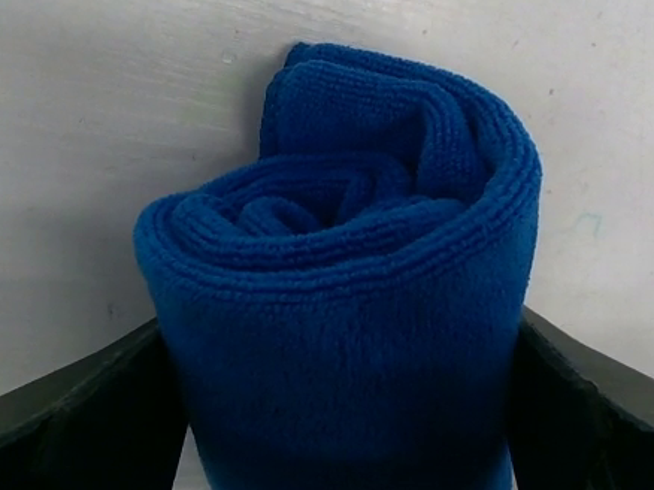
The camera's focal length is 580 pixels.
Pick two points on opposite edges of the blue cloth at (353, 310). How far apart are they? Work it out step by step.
Real size ≈ 6.3 cm
Edges: (152, 291), (517, 326)
Apparent size = √((517 − 152)² + (326 − 291)²) = 367 px
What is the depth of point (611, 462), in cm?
7.7
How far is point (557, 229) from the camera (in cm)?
20.3
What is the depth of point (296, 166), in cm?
12.6
